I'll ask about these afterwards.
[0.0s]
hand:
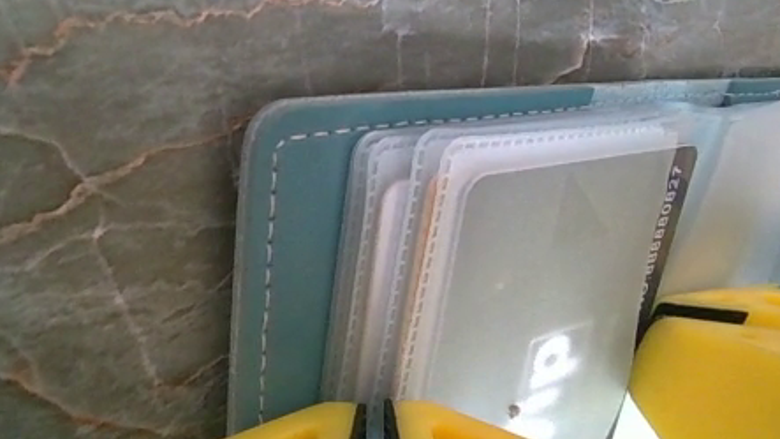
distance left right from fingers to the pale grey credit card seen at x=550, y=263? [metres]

0.025 metres right

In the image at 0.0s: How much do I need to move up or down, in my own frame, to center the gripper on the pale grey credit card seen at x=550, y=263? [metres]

0.018 metres up

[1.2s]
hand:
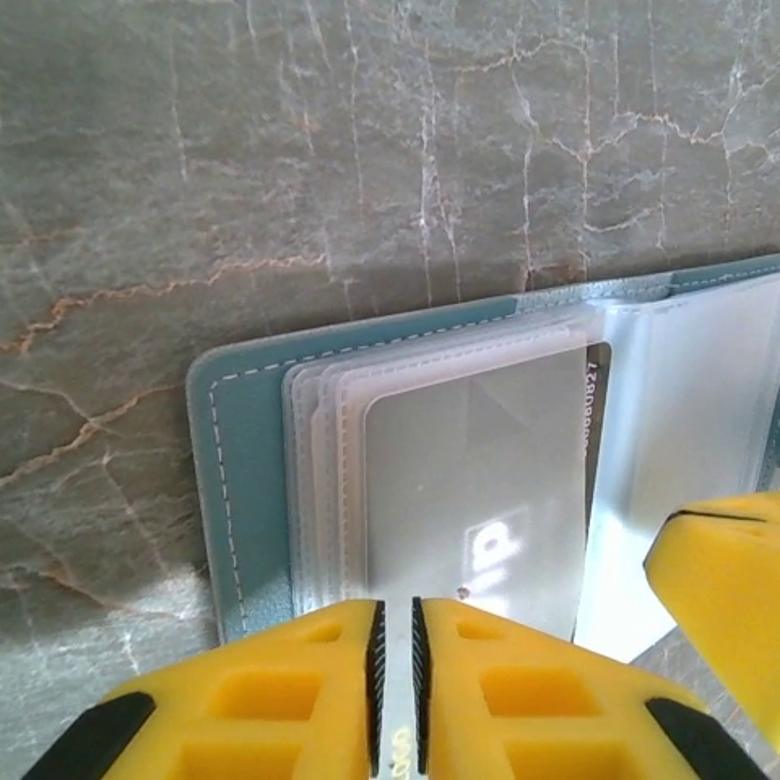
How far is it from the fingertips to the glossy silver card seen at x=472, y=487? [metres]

approximately 0.029 metres

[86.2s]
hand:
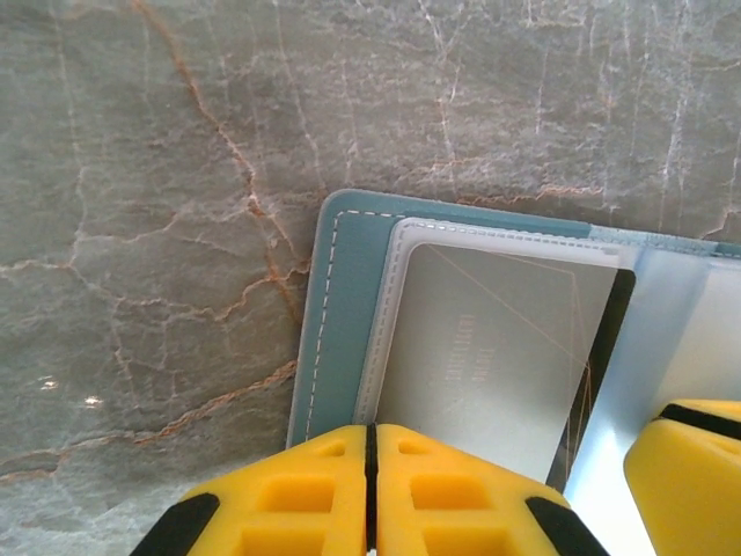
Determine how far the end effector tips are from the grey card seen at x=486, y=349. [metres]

approximately 0.032 metres

